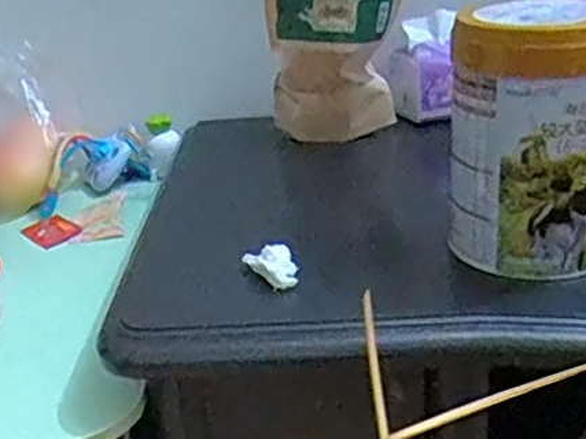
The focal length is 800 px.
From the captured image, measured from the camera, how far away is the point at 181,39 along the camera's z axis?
1036 millimetres

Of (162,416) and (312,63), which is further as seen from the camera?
(312,63)

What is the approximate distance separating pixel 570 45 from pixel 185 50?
59.4cm

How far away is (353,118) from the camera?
932mm

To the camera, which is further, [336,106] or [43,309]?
[336,106]

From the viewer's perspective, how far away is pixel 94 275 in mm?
805

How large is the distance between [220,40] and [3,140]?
291 mm

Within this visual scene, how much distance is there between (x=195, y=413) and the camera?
64.0cm

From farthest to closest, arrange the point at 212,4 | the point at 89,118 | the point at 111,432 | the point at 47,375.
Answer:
the point at 89,118, the point at 212,4, the point at 47,375, the point at 111,432

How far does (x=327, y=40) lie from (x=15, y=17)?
1.601 ft

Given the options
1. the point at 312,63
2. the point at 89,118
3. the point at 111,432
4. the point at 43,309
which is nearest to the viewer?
the point at 111,432

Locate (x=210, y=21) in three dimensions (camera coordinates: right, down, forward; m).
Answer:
(-0.103, -0.249, 0.997)

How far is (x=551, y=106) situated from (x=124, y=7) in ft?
2.222

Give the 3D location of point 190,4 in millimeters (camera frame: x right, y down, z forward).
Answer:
(-132, -275, 1016)

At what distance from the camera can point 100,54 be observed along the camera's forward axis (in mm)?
1108

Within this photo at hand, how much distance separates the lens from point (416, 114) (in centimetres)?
95.4

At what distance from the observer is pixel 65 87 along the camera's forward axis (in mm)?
1145

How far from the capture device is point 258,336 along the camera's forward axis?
575 mm

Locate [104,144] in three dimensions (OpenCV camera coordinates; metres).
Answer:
(-0.235, -0.094, 0.989)

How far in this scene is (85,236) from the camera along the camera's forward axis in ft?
2.882

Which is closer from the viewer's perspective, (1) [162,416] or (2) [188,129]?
(1) [162,416]

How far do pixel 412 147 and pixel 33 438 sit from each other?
0.565m

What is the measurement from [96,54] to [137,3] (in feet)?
0.344
